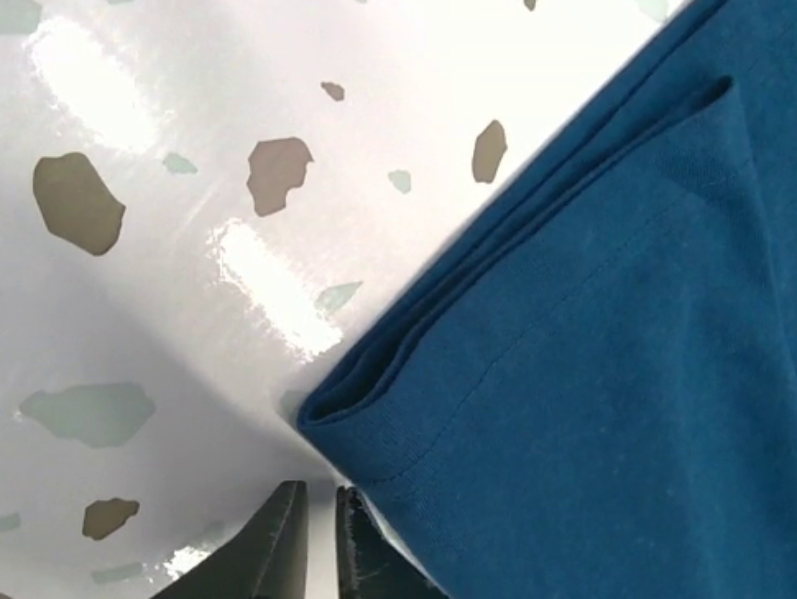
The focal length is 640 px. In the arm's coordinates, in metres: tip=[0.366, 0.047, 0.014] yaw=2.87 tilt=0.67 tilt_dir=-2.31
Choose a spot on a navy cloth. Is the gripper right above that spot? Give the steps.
Navy cloth: pixel (605, 417)
Where the gripper would land: (313, 490)
Offset right in the picture ≈ 0.083 m
Offset up in the picture ≈ 0.011 m
Picture right, in the arm's axes = (cos(yaw), sin(yaw)) = (cos(2.87), sin(2.87)) = (-0.963, 0.268)
Picture up, in the arm's axes = (-sin(yaw), cos(yaw)) = (-0.268, -0.963)
Move = offset right × picture right + offset up × picture up = 0.083 × (-0.963, 0.268) + 0.011 × (-0.268, -0.963) = (-0.083, 0.012) m
New position = tip + move = (0.366, 0.047) + (-0.083, 0.012) = (0.283, 0.059) m
Distance to move = √((-0.083)² + 0.012²) = 0.084 m
Lined up (within 0.02 m)? 0.084 ≥ 0.02, so no
